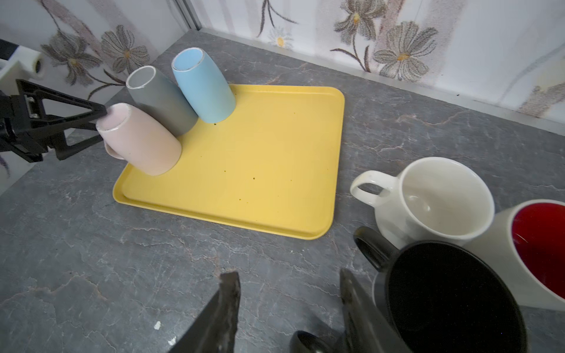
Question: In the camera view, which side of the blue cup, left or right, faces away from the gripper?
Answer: left

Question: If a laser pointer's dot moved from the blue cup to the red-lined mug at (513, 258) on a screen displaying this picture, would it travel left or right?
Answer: right

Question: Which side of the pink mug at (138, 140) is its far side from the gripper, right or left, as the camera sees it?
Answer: left

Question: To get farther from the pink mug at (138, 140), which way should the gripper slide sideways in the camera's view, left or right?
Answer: right

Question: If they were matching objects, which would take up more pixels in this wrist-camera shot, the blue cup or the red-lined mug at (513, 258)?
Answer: the red-lined mug

